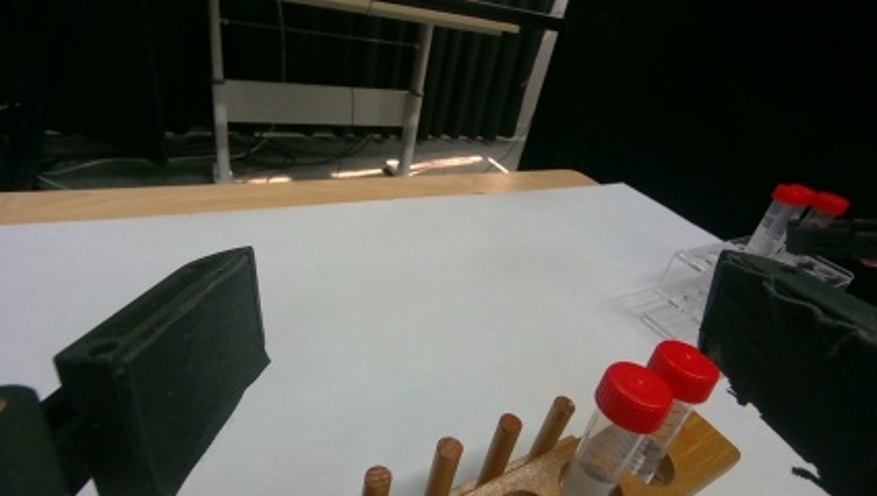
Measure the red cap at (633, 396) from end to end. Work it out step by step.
Real size: about 2.0 cm
Endpoints: (620, 424), (647, 370)
Size in pixels = sqrt((647 - 620)^2 + (424 - 370)^2) = 60 px
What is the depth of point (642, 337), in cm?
37.8
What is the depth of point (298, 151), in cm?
207.7
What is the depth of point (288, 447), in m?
0.235
